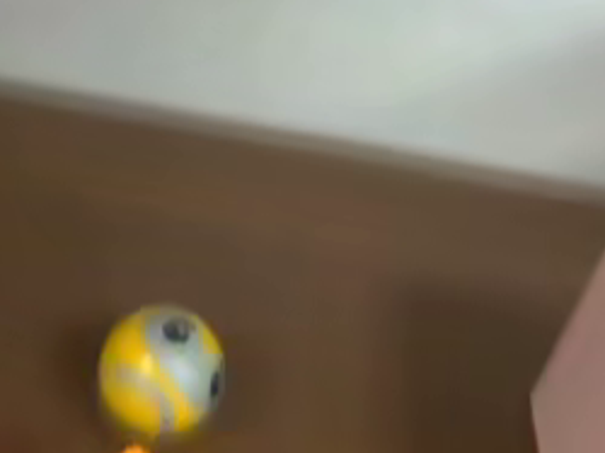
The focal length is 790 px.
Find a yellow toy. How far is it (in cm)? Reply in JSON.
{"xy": [158, 369], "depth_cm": 34.0}
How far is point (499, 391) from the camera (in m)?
0.432
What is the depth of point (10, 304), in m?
0.434
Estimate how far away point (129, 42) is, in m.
0.617
